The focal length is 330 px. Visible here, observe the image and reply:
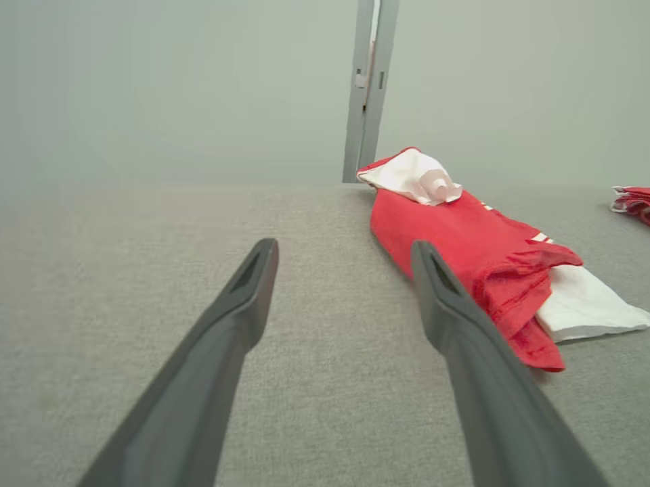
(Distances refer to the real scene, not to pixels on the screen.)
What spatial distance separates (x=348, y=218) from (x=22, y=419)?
314 mm

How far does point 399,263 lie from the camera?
0.30 meters

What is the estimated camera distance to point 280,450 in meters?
0.19

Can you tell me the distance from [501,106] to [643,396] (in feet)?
2.43

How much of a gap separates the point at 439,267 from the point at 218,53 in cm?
71.4

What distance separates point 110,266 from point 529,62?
91.1cm

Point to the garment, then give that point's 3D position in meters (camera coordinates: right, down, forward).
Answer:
[462,237], at (0.118, -0.005, 0.278)

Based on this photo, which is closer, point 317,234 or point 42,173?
point 317,234

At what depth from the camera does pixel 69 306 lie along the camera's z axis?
256mm

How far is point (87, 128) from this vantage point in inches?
27.01

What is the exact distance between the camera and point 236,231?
353mm

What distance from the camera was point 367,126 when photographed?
0.76m

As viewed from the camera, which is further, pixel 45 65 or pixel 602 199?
pixel 45 65

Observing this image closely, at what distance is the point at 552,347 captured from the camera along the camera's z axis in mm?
223

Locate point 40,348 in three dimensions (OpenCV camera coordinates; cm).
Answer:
(-19.5, 7.2, 22.5)

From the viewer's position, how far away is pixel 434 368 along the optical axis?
0.23 meters

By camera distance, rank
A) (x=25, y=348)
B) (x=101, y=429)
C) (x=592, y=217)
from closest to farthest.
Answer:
(x=101, y=429), (x=25, y=348), (x=592, y=217)

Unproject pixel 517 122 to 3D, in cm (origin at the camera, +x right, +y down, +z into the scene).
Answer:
(48.9, -30.8, 80.6)
